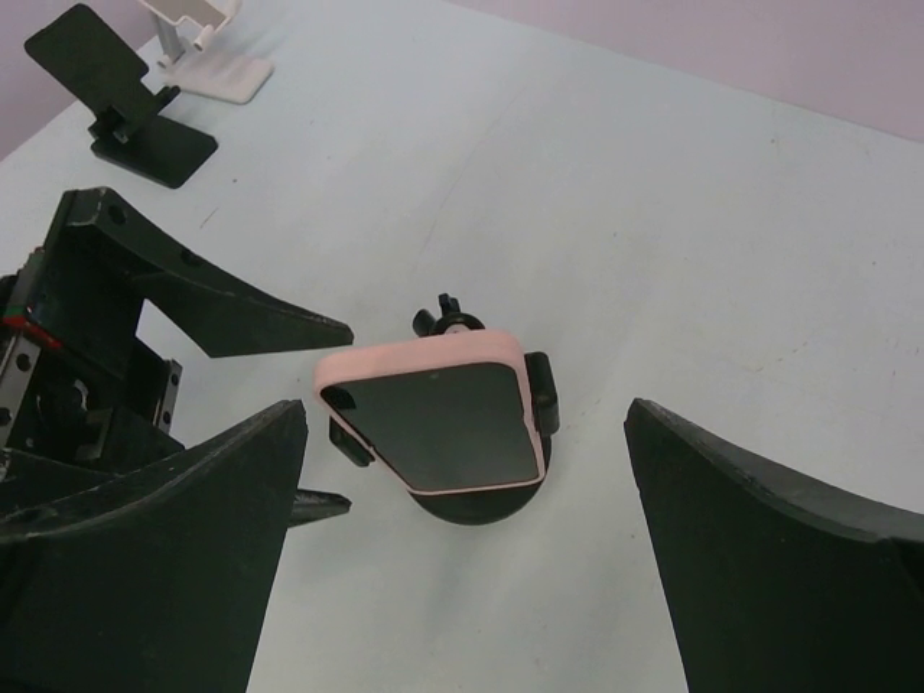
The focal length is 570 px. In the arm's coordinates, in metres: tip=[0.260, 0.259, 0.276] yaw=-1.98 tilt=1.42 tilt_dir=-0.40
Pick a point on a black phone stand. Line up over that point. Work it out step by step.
Black phone stand: pixel (477, 506)
Spot straight below the gripper: (495, 575)
Offset right in the image: about -0.011 m
Offset up in the image: about 0.042 m
Image right, in the arm's axes = (cos(yaw), sin(yaw)) = (cos(-1.98), sin(-1.98)) = (-0.398, -0.917)
Image up, in the arm's axes = (-sin(yaw), cos(yaw)) = (0.917, -0.398)
Move = offset right * image right + offset up * image up = -0.011 * (-0.398, -0.917) + 0.042 * (0.917, -0.398) = (0.043, -0.007) m
Goal = tip + move = (0.260, 0.259) + (0.043, -0.007) = (0.303, 0.252) m
Length of the move = sqrt(0.043^2 + (-0.007)^2) = 0.044 m
Lined up before moving (within 0.02 m)? 0.044 >= 0.02, so no
